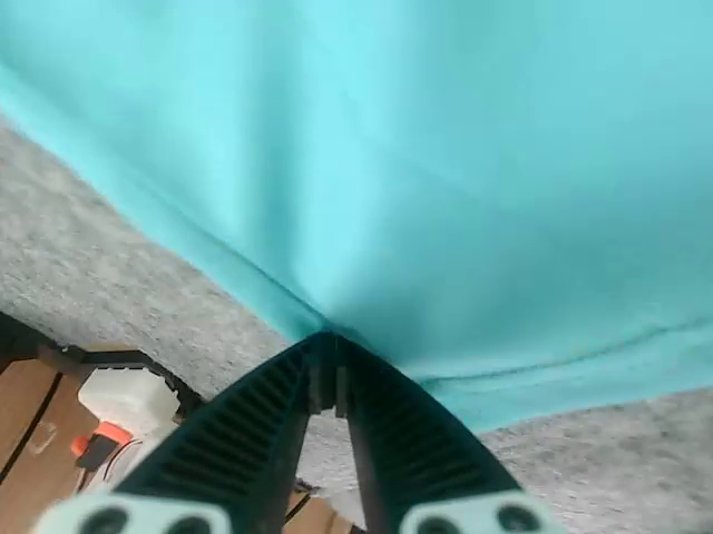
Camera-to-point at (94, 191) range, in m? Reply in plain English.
The distance from the camera to the point at (94, 191) is 0.136m.
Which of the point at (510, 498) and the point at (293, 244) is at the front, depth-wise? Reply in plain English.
Of the point at (510, 498) and the point at (293, 244), the one in front from the camera's view is the point at (510, 498).
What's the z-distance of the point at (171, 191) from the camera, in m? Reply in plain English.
The depth of the point at (171, 191) is 0.122m.
